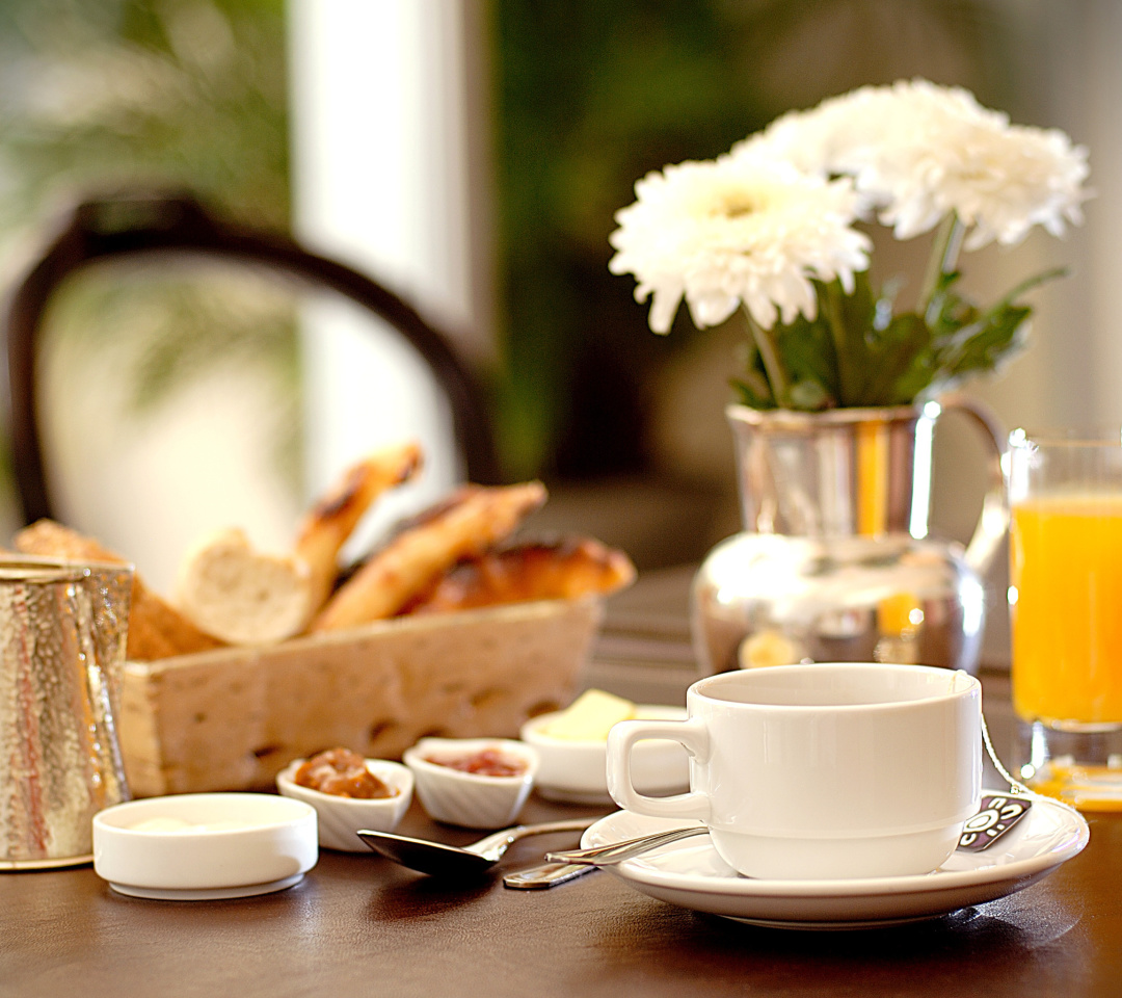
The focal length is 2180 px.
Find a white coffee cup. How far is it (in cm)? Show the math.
Location: (823, 767)
Edge pixels: (607, 773), (981, 763)
Size in pixels = √((981 - 607)² + (773 - 763)²) = 374 px
Physical size ≈ 11.2 cm
Distance from the camera = focal length · physical size / size in pixels = 2180 · 11.2 / 374 = 65.3 cm
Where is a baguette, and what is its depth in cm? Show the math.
Location: (429, 551)
Edge pixels: (312, 628), (538, 481)
Size in pixels = √((538 - 312)² + (628 - 481)²) = 270 px
Physical size ≈ 11.6 cm
Distance from the camera = focal length · physical size / size in pixels = 2180 · 11.6 / 270 = 93.7 cm
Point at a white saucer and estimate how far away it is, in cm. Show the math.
Location: (842, 898)
Edge pixels: (581, 844), (1084, 844)
Size in pixels = 1084 - 581 = 503 px
Physical size ≈ 14.8 cm
Distance from the camera = focal length · physical size / size in pixels = 2180 · 14.8 / 503 = 64.1 cm
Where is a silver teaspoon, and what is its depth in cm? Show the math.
Location: (457, 854)
Edge pixels: (367, 844), (598, 819)
Size in pixels = √((598 - 367)² + (844 - 819)²) = 232 px
Physical size ≈ 7.6 cm
Distance from the camera = focal length · physical size / size in pixels = 2180 · 7.6 / 232 = 71.4 cm
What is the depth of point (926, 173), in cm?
90.7
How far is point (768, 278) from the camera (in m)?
0.864
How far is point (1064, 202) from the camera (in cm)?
95.2
